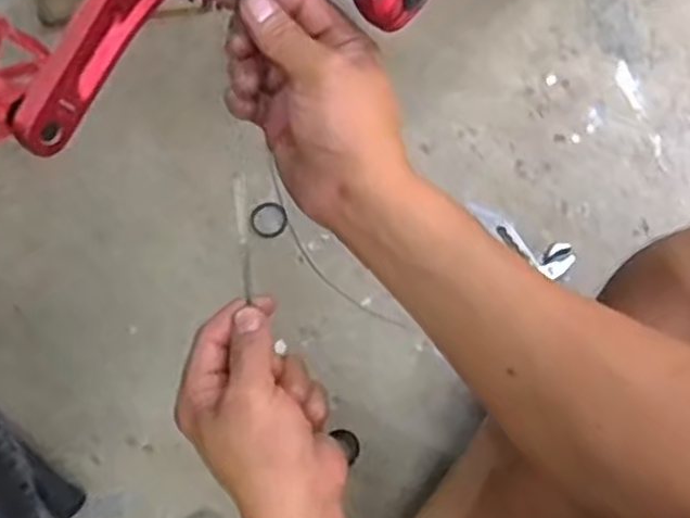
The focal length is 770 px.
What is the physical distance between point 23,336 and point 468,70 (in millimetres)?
476

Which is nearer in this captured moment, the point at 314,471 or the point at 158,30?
the point at 314,471

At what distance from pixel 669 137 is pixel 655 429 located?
430 millimetres

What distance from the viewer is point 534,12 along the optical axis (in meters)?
0.75

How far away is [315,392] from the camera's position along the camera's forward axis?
0.46 metres

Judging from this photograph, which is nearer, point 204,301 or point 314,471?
point 314,471

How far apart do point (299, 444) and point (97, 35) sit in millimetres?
265

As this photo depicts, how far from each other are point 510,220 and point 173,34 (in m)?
0.36

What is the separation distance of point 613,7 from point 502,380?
0.51m

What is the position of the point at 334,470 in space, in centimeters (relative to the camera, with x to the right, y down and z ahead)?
(-0.5, 12.0, 42.9)

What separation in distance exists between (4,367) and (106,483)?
0.14 metres

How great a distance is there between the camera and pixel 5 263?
28.57 inches

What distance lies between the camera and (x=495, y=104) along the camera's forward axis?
72.9cm

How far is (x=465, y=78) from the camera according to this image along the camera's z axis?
742 mm

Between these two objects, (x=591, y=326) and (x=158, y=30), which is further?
(x=158, y=30)

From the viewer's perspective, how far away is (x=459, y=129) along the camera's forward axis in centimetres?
72.6

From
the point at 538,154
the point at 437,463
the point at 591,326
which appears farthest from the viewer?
the point at 538,154

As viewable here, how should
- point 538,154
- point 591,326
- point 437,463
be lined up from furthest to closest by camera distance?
point 538,154
point 437,463
point 591,326

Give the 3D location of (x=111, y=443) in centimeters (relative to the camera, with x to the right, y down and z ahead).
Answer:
(-19.7, 15.8, 66.0)

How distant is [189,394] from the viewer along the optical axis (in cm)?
43.4

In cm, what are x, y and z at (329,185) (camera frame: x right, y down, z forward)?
(-0.7, -3.9, 41.9)

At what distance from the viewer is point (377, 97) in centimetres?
40.7

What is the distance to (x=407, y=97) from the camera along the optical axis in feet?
2.42
